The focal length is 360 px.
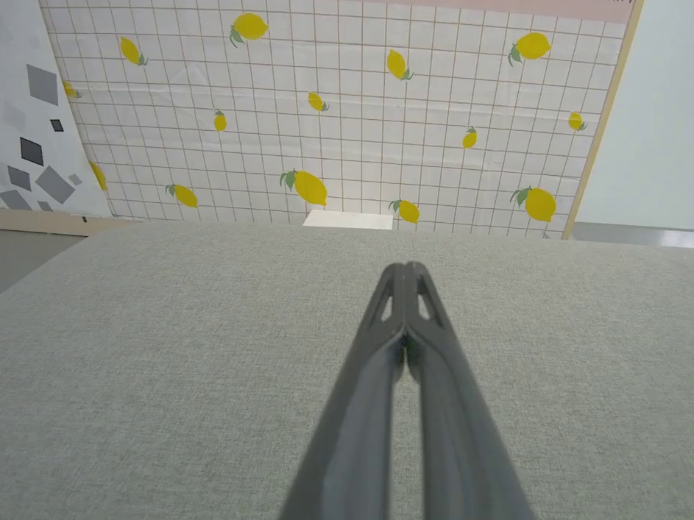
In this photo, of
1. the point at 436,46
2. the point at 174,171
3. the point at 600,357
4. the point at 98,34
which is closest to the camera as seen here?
the point at 600,357

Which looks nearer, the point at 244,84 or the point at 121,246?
the point at 121,246

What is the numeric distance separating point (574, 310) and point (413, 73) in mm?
665

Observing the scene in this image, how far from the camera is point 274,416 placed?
0.734 feet

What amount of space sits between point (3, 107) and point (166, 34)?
51.5 cm

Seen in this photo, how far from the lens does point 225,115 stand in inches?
35.06

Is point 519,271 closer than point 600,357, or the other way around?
point 600,357

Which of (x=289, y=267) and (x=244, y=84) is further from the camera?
(x=244, y=84)

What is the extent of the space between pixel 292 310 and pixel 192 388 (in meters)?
0.092

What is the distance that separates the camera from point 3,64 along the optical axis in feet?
2.945

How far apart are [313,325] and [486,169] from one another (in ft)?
2.386

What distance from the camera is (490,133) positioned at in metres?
0.808

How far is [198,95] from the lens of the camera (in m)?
0.873

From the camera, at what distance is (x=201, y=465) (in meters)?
0.202

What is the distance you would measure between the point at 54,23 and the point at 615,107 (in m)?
1.385

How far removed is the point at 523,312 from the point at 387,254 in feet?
0.490

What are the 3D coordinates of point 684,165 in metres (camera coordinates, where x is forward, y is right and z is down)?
(0.924, 0.990, -0.278)

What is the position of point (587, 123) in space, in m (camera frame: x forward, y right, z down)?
(0.755, 0.550, -0.316)

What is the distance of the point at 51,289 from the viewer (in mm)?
353

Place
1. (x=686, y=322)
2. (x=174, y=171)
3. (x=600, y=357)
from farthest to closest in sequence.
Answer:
(x=174, y=171) > (x=686, y=322) > (x=600, y=357)

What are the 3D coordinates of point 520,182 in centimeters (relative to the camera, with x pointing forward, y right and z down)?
(85.7, 43.3, -19.5)

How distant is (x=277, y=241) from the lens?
0.418m

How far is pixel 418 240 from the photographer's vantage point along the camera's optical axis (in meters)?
0.409
